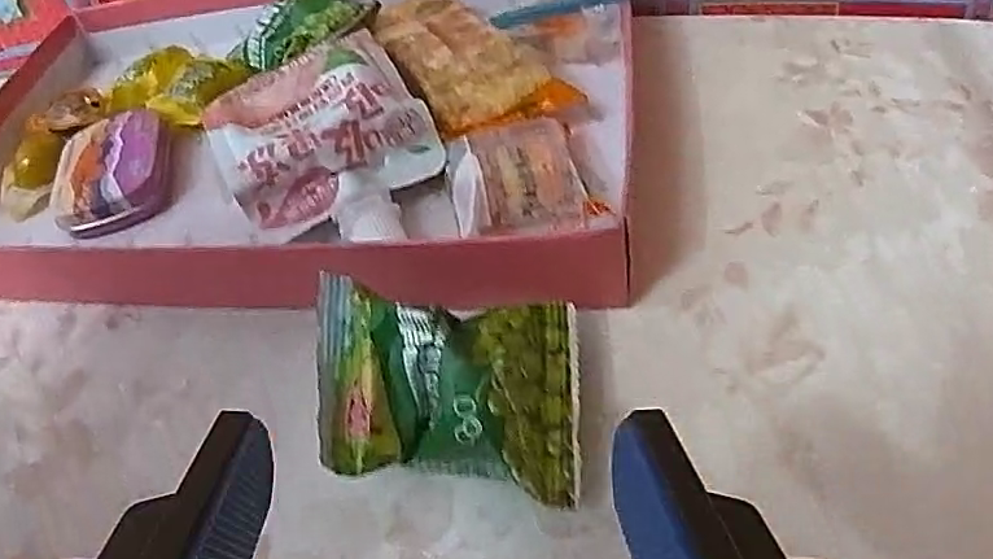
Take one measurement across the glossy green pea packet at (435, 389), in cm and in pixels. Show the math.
Physical span ≈ 6.2 cm
Endpoints: (317, 374), (577, 408)
Span in the image = √((577 - 317)² + (408 - 374)²) = 262 px
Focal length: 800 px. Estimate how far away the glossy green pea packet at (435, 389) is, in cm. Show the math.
Depth = focal length · physical span / span in the image = 800 · 6.2 / 262 = 18.9 cm
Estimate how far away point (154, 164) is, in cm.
28.5
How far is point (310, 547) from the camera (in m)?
0.182
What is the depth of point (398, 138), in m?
0.258
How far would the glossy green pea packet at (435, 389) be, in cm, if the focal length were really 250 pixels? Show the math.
Depth = focal length · physical span / span in the image = 250 · 6.2 / 262 = 5.9 cm
